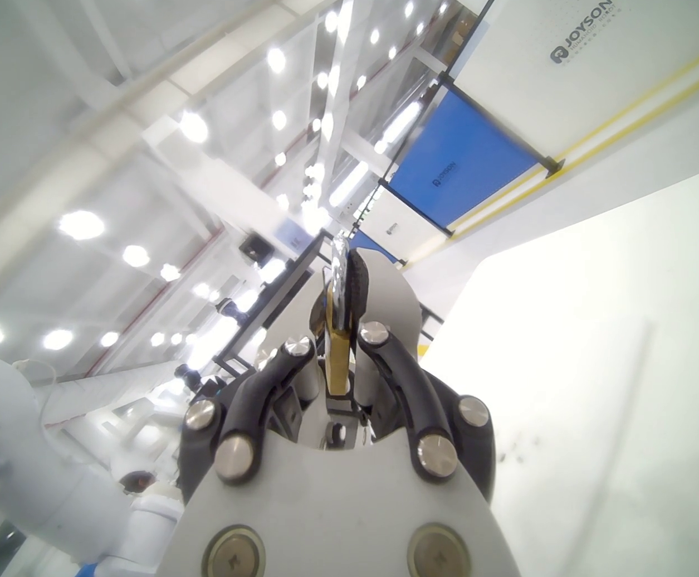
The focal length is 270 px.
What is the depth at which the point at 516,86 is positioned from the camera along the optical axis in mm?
1741

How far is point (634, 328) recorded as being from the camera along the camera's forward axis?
0.27 metres

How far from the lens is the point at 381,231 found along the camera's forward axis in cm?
386.3

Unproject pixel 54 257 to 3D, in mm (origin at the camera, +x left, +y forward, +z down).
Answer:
(4053, 3339, -415)

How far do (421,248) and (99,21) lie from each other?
4515 millimetres

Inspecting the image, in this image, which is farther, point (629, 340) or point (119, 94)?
point (119, 94)

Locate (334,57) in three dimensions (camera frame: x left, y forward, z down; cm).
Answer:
(28.7, 472.7, -438.0)

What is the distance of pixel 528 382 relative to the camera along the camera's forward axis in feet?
1.16

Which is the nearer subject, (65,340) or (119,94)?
(119,94)

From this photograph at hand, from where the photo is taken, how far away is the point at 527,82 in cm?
168.1

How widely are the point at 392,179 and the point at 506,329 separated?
119.81 inches

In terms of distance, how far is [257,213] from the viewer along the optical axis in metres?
3.62

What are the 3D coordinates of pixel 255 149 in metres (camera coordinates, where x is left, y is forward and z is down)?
(1.832, 5.020, -2.697)

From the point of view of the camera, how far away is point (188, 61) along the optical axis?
3104 millimetres

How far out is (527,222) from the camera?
1.92 metres

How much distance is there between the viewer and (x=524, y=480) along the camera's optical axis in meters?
0.28

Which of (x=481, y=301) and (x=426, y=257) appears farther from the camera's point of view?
(x=426, y=257)

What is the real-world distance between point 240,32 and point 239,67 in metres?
0.50

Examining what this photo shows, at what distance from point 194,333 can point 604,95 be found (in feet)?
27.27

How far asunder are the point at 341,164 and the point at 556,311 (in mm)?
7411

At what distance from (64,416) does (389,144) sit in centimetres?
889.5

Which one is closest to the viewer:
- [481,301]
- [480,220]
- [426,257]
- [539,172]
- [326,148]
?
[481,301]

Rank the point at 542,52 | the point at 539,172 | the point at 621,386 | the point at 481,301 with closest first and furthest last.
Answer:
1. the point at 621,386
2. the point at 481,301
3. the point at 542,52
4. the point at 539,172
